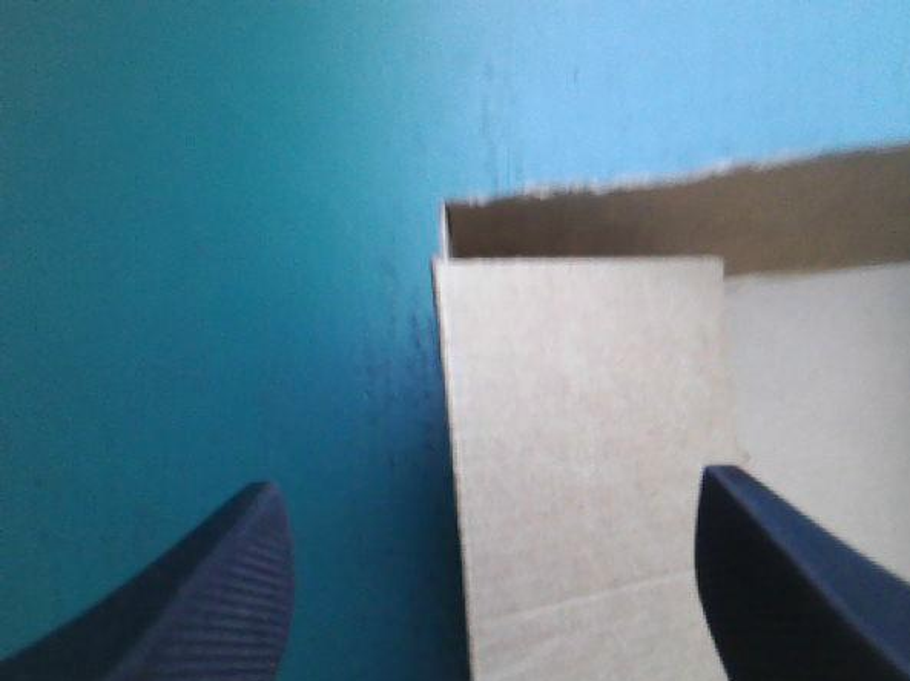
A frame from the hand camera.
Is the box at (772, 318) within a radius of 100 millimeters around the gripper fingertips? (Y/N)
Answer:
N
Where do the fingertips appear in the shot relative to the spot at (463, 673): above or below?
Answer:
above
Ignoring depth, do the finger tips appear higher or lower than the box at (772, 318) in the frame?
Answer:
lower
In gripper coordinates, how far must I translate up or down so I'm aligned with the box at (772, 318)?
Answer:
down by 32 millimeters
